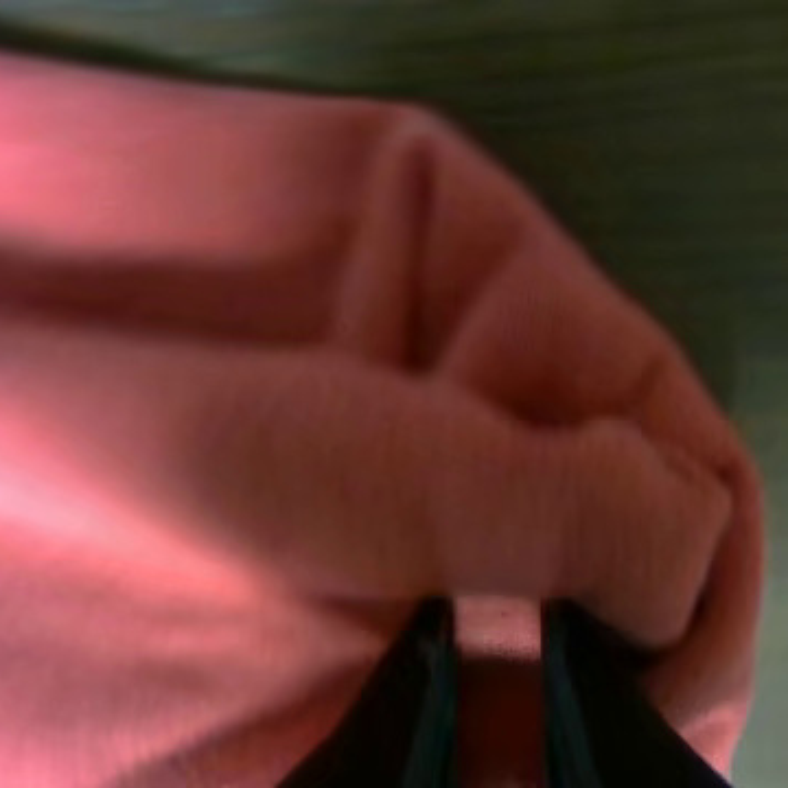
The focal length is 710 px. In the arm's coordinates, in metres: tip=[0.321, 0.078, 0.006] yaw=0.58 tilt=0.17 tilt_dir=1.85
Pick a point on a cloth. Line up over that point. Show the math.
Cloth: at (241, 392)
Spot straight below the gripper: (491, 626)
Gap right in the picture ≈ -0.033 m
Gap up in the picture ≈ 0.034 m
Picture right, in the arm's axes = (cos(yaw), sin(yaw)) = (cos(0.58), sin(0.58)) = (0.836, 0.548)
Picture up, in the arm's axes = (-sin(yaw), cos(yaw)) = (-0.548, 0.836)
Move = gap right * picture right + gap up * picture up = -0.033 * (0.836, 0.548) + 0.034 * (-0.548, 0.836) = (-0.046, 0.010) m
Target = tip + move = (0.321, 0.078) + (-0.046, 0.010) = (0.275, 0.088) m
Distance to move = sqrt((-0.046)^2 + 0.010^2) = 0.047 m
Already lined up (within 0.02 m)? 0.047 >= 0.02, so no
